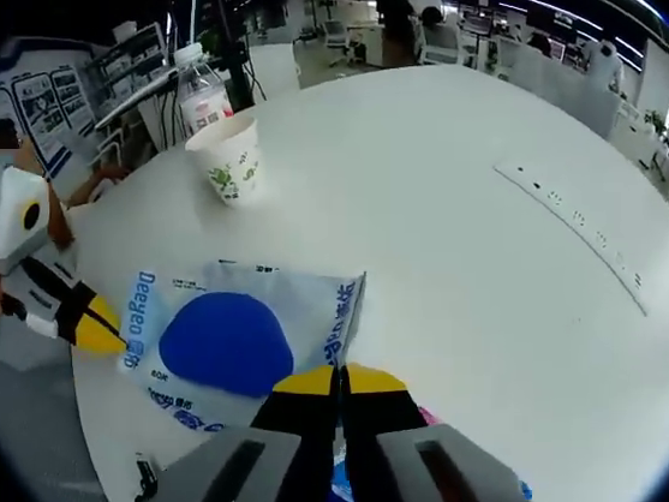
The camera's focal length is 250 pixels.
the round white table at <476, 270> or the point at <167, 273> farther away: The point at <167, 273>.
the point at <334, 138> vs the point at <412, 196> nearer camera: The point at <412, 196>.
the round white tabletop at <514, 127> range from camera: 33.7 centimeters.
the point at <353, 48> distance from lens: 325.9 centimeters.
depth to the point at <205, 336>: 16.0 centimeters.
